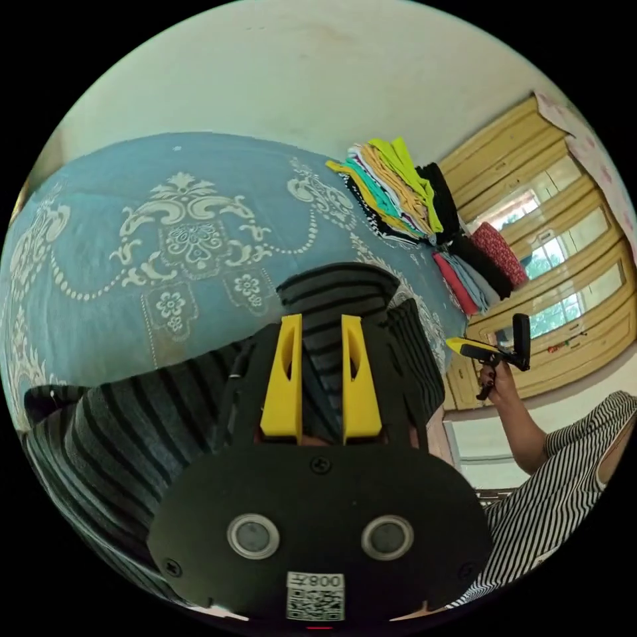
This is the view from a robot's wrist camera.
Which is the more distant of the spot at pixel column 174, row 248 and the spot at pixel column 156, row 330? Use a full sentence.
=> Between the spot at pixel column 174, row 248 and the spot at pixel column 156, row 330, the more distant from the lens is the spot at pixel column 174, row 248.
